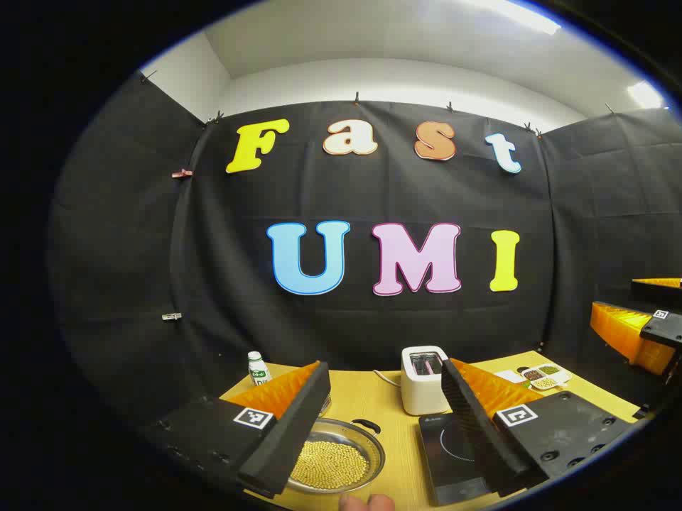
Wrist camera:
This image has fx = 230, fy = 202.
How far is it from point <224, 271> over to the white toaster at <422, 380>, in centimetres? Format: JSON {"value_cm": 87.1}
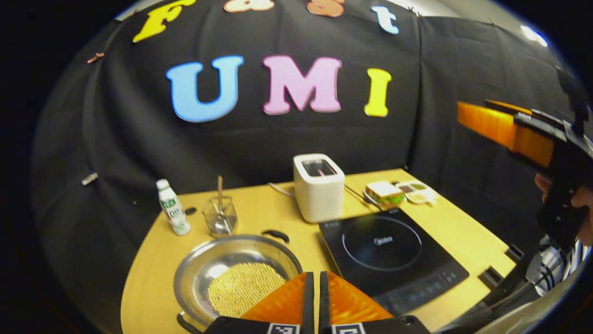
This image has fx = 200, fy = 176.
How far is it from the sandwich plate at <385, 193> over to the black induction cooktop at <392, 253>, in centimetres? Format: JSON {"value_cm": 30.3}
